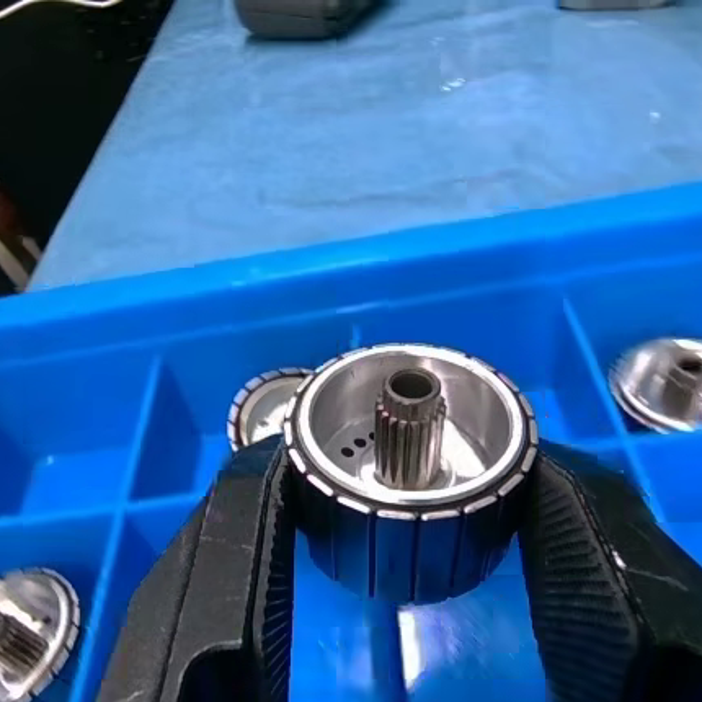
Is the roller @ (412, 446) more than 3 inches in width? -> Nope.
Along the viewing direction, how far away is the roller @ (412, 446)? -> Estimated at 8 centimeters.
